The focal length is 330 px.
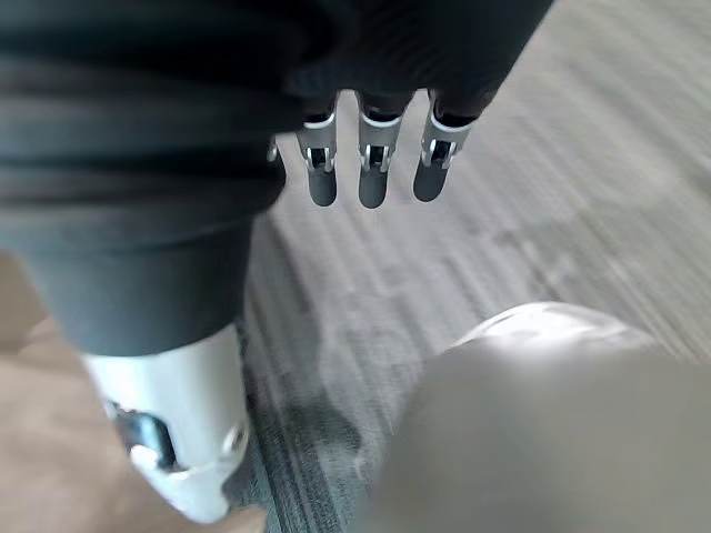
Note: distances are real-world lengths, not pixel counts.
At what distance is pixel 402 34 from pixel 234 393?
8.3 centimetres

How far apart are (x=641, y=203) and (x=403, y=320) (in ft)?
1.307

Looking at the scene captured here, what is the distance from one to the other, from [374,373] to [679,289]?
0.452 meters

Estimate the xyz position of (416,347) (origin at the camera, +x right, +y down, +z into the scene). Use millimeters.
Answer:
(116, 113, 558)

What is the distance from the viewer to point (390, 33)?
59 mm

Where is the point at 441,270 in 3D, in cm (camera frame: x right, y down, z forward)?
(16.3, -1.5, 57.4)

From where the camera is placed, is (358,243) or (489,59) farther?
(358,243)

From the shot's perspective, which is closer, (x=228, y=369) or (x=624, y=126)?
(x=228, y=369)

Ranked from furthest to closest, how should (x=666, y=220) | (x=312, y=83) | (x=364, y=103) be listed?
(x=666, y=220) → (x=364, y=103) → (x=312, y=83)

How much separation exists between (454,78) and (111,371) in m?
0.094

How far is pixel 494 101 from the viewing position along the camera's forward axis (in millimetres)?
631

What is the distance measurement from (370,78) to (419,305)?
20.71 inches

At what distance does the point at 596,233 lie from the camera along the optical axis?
1.675ft

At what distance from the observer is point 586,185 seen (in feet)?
1.748

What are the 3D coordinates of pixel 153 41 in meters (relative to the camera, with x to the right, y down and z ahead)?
(-0.025, -0.031, 0.043)

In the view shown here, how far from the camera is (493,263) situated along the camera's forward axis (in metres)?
0.548

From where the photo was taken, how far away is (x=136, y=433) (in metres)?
0.074

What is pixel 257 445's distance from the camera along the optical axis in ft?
1.916

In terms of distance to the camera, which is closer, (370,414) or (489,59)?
(489,59)

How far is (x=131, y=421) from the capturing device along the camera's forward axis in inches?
2.87

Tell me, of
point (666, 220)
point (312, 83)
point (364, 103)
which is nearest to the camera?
point (312, 83)

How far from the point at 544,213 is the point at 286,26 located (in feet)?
1.956

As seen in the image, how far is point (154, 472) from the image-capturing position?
0.078 meters
